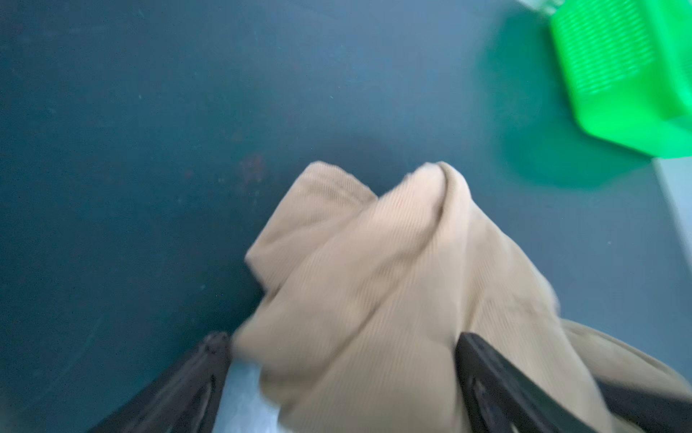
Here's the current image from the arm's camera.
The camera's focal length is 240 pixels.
gripper advance to level with the green plastic basket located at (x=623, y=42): 24.9 cm
finger alignment to the green plastic basket: 30.5 cm right; 12.3 cm up
